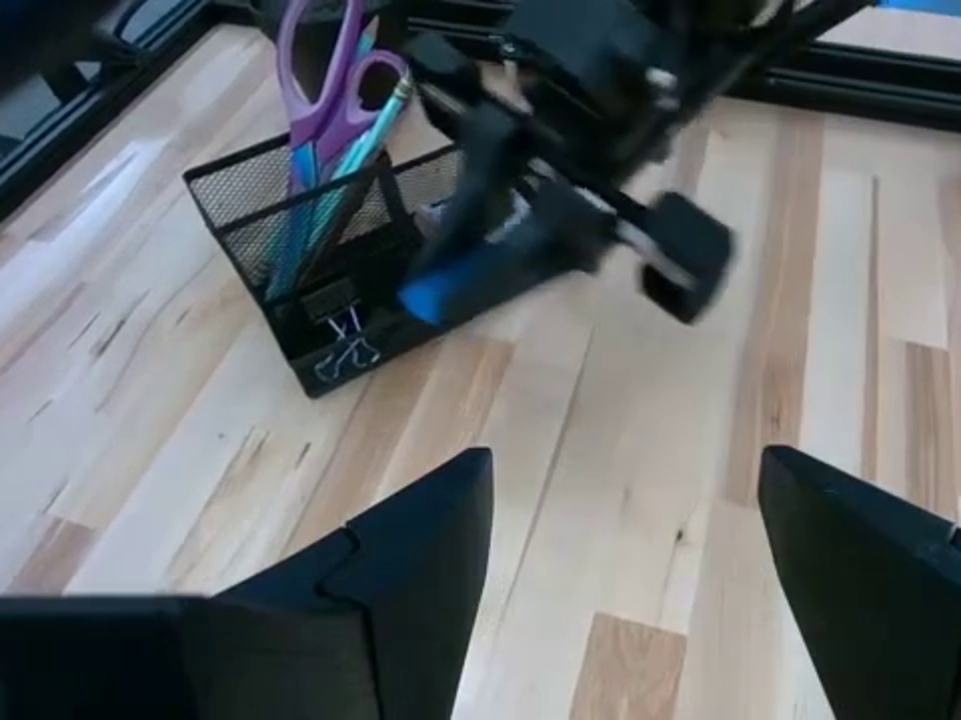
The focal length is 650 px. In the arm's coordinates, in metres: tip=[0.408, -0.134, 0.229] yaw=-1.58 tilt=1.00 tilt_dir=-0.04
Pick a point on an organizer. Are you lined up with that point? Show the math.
Organizer: pixel (309, 239)
Spot straight below the gripper: (574, 715)
Error right in the picture ≈ -0.154 m
Error up in the picture ≈ 0.228 m
Picture right, in the arm's axes = (cos(yaw), sin(yaw)) = (cos(-1.58), sin(-1.58)) = (-0.009, -1.000)
Picture up, in the arm's axes = (-sin(yaw), cos(yaw)) = (1.000, -0.009)
Move = error right × picture right + error up × picture up = -0.154 × (-0.009, -1.000) + 0.228 × (1.000, -0.009) = (0.229, 0.152) m
Goal = tip + move = (0.408, -0.134) + (0.229, 0.152) = (0.637, 0.018) m
Length of the move = √(0.229² + 0.152²) = 0.275 m
Lined up (within 0.02 m)? 0.275 ≥ 0.02, so no
